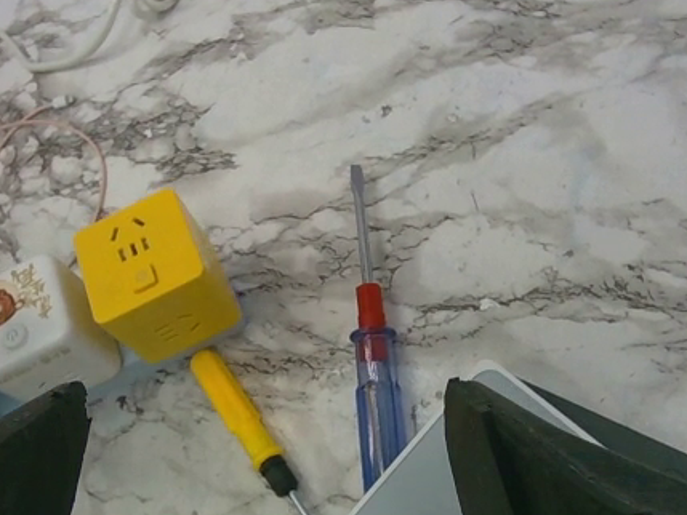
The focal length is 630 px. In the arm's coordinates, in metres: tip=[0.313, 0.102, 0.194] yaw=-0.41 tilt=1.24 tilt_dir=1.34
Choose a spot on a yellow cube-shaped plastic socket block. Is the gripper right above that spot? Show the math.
Yellow cube-shaped plastic socket block: pixel (162, 296)
Spot straight below the gripper: (428, 450)
Gap right in the picture ≈ -0.111 m
Gap up in the picture ≈ 0.075 m
Picture right, in the arm's axes = (cos(yaw), sin(yaw)) = (cos(-0.41), sin(-0.41)) = (0.917, -0.399)
Picture up, in the arm's axes = (-sin(yaw), cos(yaw)) = (0.399, 0.917)
Move = gap right × picture right + gap up × picture up = -0.111 × (0.917, -0.399) + 0.075 × (0.399, 0.917) = (-0.072, 0.113) m
Goal = tip + move = (0.313, 0.102) + (-0.072, 0.113) = (0.241, 0.215) m
Distance to move = √((-0.072)² + 0.113²) = 0.134 m
Lined up (within 0.02 m)? 0.134 ≥ 0.02, so no
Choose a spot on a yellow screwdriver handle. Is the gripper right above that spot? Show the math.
Yellow screwdriver handle: pixel (218, 381)
Spot straight below the gripper: (428, 450)
Gap right in the picture ≈ -0.126 m
Gap up in the picture ≈ 0.049 m
Picture right, in the arm's axes = (cos(yaw), sin(yaw)) = (cos(-0.41), sin(-0.41)) = (0.917, -0.399)
Picture up, in the arm's axes = (-sin(yaw), cos(yaw)) = (0.399, 0.917)
Move = gap right × picture right + gap up × picture up = -0.126 × (0.917, -0.399) + 0.049 × (0.399, 0.917) = (-0.096, 0.095) m
Goal = tip + move = (0.313, 0.102) + (-0.096, 0.095) = (0.217, 0.197) m
Distance to move = √((-0.096)² + 0.095²) = 0.135 m
Lined up (within 0.02 m)? 0.135 ≥ 0.02, so no
